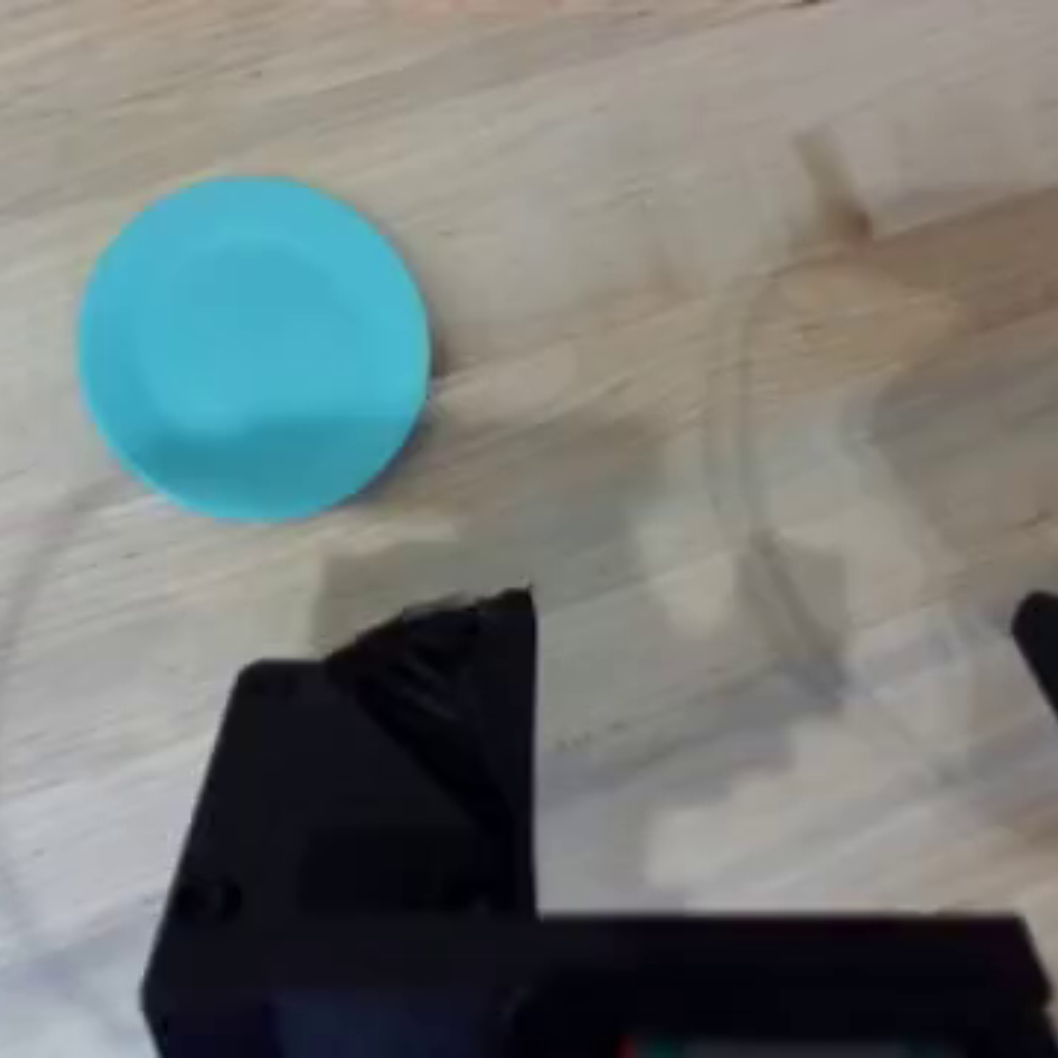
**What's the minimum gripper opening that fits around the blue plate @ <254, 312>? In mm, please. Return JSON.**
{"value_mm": 114}

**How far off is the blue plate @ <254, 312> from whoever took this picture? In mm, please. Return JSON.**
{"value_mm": 362}

